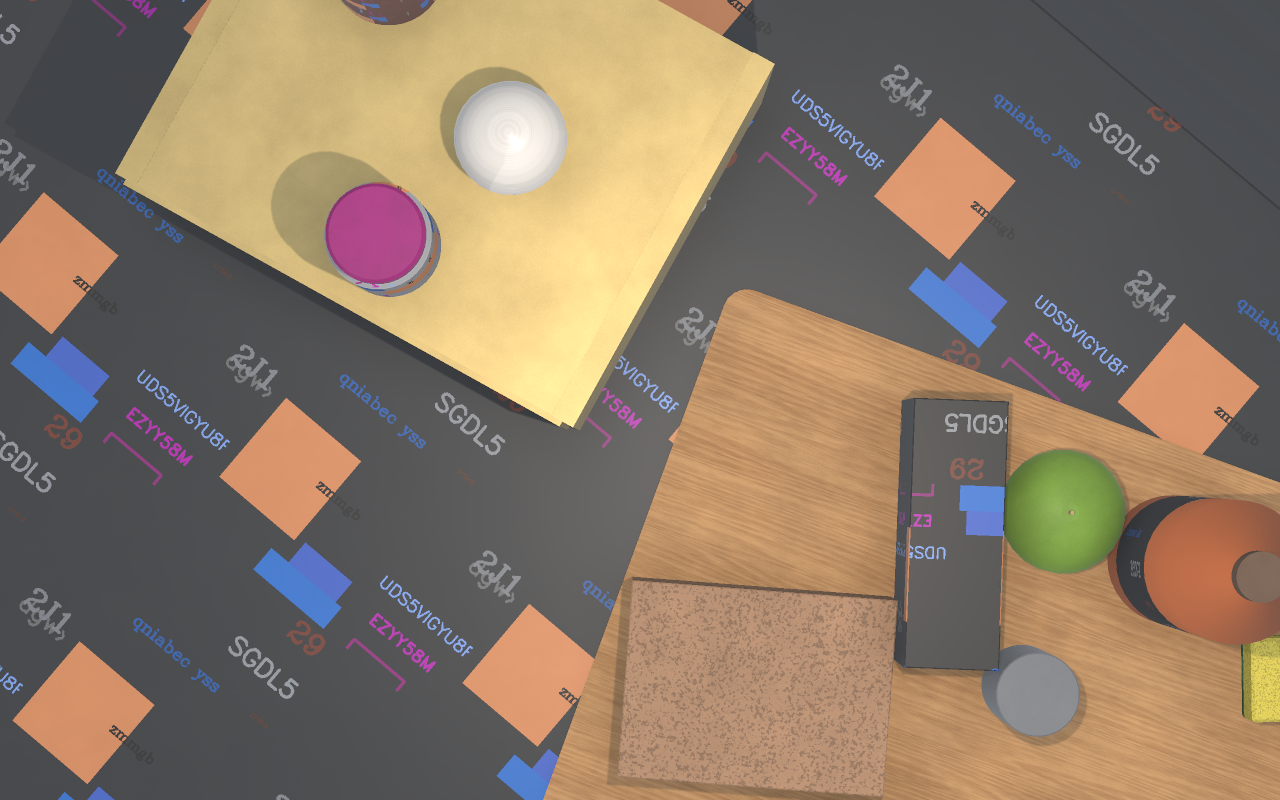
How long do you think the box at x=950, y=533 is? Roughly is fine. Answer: About 0.2 metres, I think.
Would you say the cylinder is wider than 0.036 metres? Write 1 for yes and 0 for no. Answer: 1
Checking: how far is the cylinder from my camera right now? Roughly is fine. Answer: It's roughly 2.0 metres from the lens.
